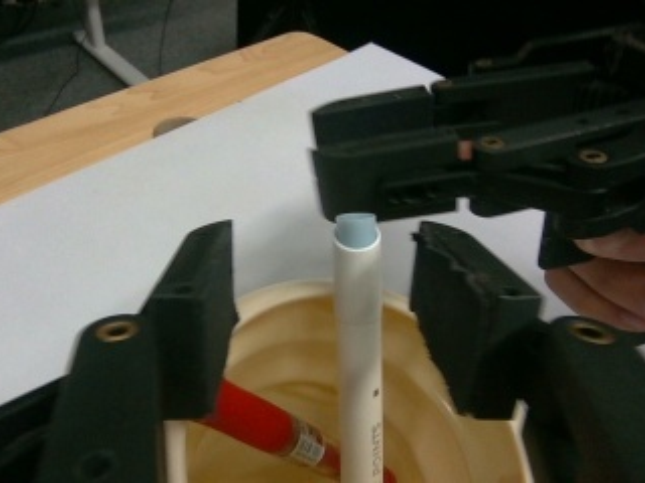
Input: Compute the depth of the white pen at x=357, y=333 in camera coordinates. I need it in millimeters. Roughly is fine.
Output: 115mm
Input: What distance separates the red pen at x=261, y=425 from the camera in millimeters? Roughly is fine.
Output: 104mm
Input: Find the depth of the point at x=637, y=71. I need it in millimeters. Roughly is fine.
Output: 141mm
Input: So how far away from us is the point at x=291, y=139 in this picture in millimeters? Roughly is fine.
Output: 340mm
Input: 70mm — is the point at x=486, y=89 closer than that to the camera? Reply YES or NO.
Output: NO
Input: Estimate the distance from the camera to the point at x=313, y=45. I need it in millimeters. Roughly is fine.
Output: 503mm
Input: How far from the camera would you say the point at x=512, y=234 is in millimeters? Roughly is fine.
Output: 317mm
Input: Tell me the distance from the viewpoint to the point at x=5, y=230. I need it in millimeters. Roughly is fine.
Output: 231mm
